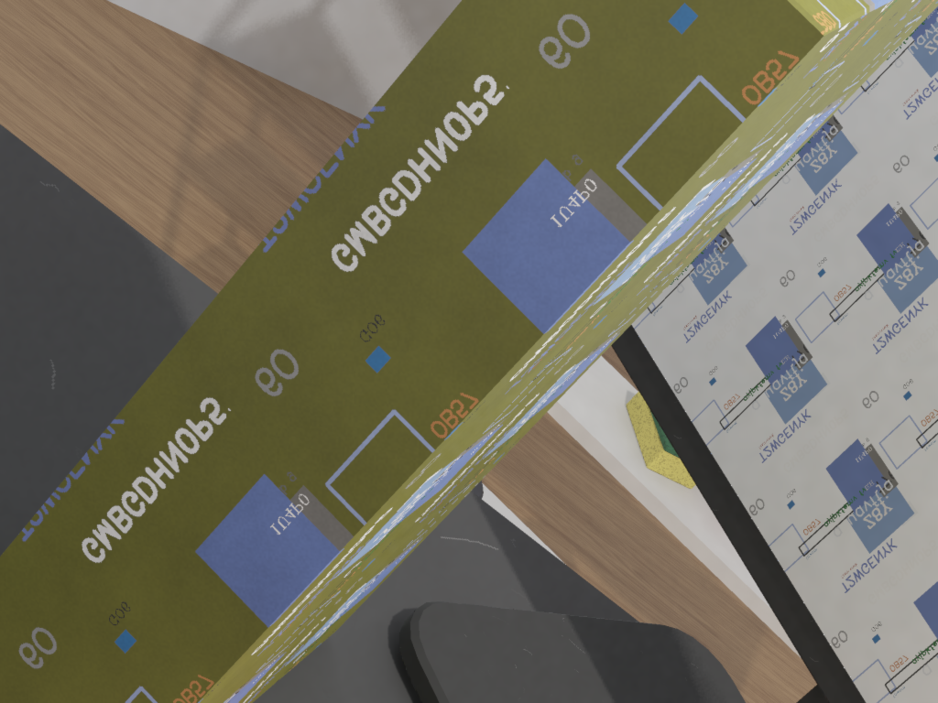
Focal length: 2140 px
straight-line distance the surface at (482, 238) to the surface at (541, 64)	36 mm
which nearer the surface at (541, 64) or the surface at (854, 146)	the surface at (541, 64)
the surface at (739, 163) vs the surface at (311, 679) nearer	the surface at (739, 163)
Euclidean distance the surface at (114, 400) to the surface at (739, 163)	301 mm
